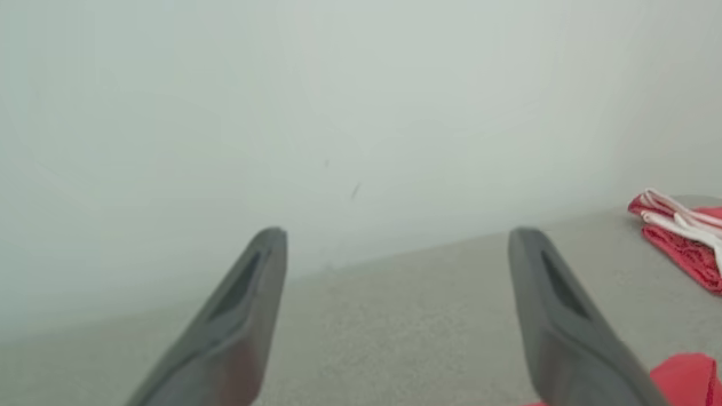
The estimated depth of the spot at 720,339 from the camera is 356 mm.
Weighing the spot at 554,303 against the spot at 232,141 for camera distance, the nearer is the spot at 554,303.
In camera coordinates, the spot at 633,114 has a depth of 697 mm.
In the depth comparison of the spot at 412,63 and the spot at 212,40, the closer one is the spot at 212,40.
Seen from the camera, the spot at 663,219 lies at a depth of 489 mm.
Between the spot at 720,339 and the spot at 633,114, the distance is 413 mm.
